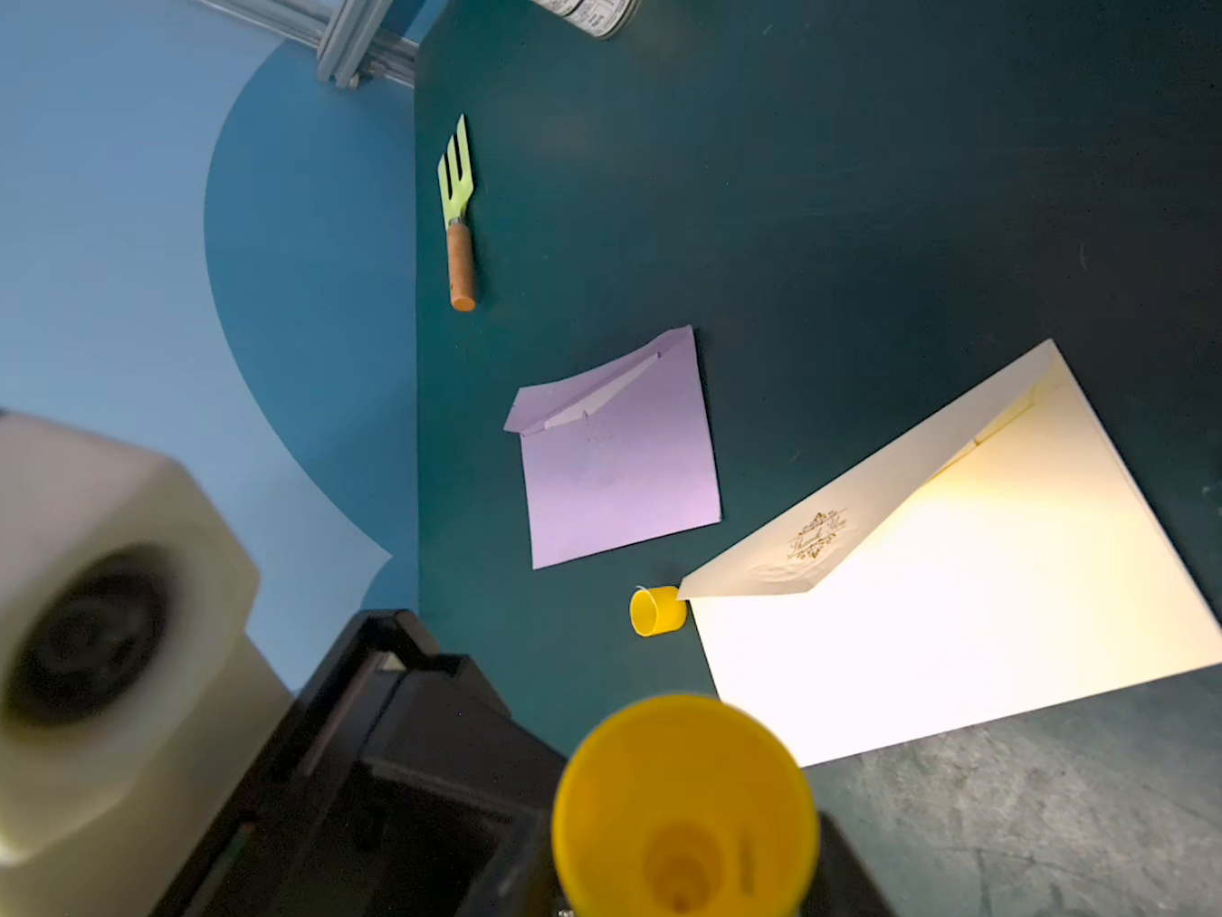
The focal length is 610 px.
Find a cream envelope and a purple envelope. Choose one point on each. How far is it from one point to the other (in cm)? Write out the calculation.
Cream envelope: pixel (1010, 594), depth ≈ 23.2 cm
Purple envelope: pixel (612, 432), depth ≈ 41.9 cm
Offset in the image plane ≈ 18.4 cm
Depth offset = 41.9 − 23.2 = 18.7 cm
Straight-line distance = √(offset in the image plane² + depth offset²) = √(18.4² + 18.7²) = 26.2 cm
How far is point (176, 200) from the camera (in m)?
0.576
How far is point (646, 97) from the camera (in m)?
0.387
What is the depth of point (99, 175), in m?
0.543
